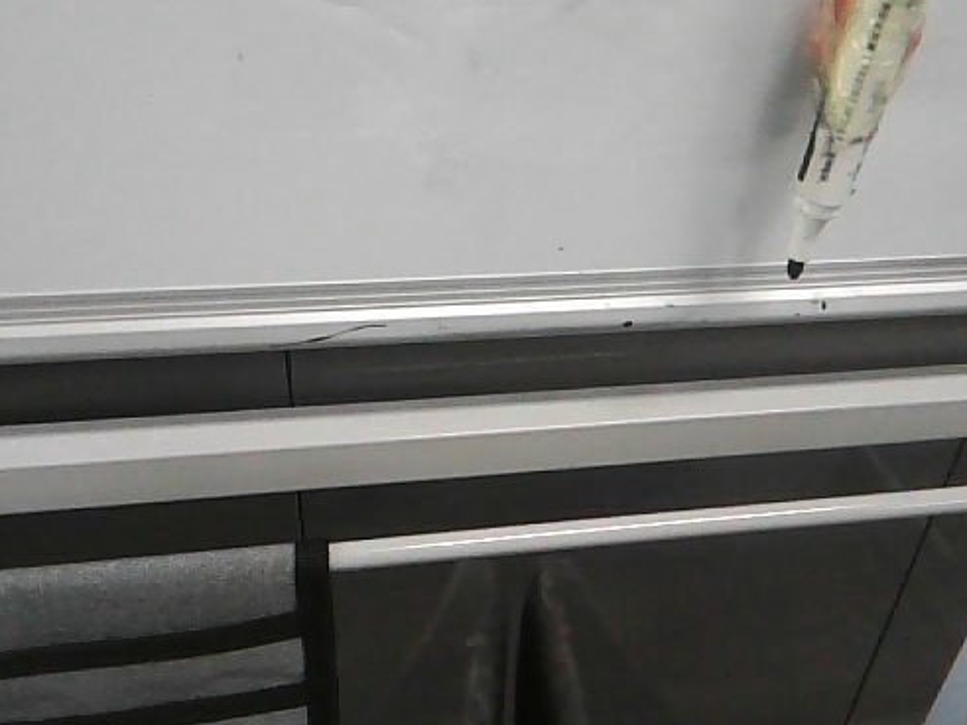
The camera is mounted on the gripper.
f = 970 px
how far ahead of the gripper tips is the board seen at column 377, row 101 along its axis
approx. 16.0 cm
lateral/vertical alignment correction for the board seen at column 377, row 101
3.3 cm left; 4.5 cm up
